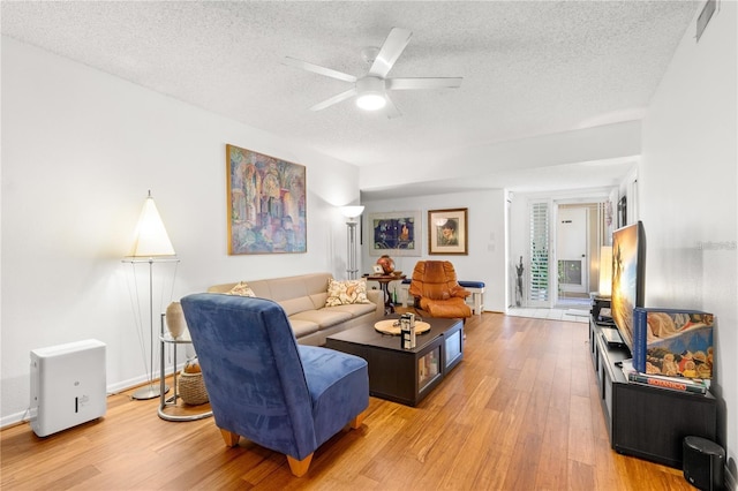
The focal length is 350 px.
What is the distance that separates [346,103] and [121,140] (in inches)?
78.4

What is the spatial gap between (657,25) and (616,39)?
218 millimetres

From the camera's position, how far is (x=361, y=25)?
7.18ft

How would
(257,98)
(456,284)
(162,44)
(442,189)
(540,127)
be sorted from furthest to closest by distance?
(442,189), (456,284), (540,127), (257,98), (162,44)

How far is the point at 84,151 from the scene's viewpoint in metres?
2.67

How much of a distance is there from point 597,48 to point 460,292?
3046 millimetres

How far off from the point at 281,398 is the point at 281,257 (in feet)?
9.48

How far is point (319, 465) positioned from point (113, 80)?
3276 millimetres

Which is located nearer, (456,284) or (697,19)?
(697,19)

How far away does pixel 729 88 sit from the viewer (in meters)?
1.69

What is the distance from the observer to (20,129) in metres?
2.36

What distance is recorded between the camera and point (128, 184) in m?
2.93

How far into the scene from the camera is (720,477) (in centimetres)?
162

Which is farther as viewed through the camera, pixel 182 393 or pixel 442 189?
pixel 442 189

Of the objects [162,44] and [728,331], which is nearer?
[728,331]

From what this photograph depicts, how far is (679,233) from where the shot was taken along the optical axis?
244 centimetres

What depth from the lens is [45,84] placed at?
247 centimetres

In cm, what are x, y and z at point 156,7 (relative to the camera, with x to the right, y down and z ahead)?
(-125, -140, 204)

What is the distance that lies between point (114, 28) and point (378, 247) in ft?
18.1

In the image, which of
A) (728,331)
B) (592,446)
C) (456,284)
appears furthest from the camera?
(456,284)

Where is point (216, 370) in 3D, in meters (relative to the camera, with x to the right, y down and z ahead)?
(-0.83, 0.68, 1.88)

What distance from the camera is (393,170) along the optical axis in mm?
5633

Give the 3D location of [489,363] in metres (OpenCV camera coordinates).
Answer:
(1.19, 1.17, 3.43)
